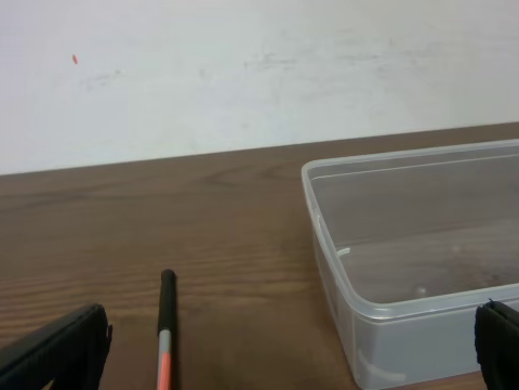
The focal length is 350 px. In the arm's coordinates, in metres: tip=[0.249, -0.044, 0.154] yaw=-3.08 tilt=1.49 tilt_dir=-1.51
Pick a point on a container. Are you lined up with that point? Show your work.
Container: pixel (455, 226)
Going straight down, the gripper lands: below the picture
Offset right in the picture ≈ 0.172 m
Offset up in the picture ≈ 0.266 m
Picture right, in the arm's axes = (cos(yaw), sin(yaw)) = (cos(-3.08), sin(-3.08)) = (-0.998, -0.062)
Picture up, in the arm's axes = (-sin(yaw), cos(yaw)) = (0.062, -0.998)
Move = offset right × picture right + offset up × picture up = 0.172 × (-0.998, -0.062) + 0.266 × (0.062, -0.998) = (-0.155, -0.276) m
Target = tip + move = (0.249, -0.044) + (-0.155, -0.276) = (0.094, -0.320) m
Distance to move = √((-0.155)² + (-0.276)²) = 0.317 m
Lined up (within 0.02 m)? 0.317 ≥ 0.02, so no
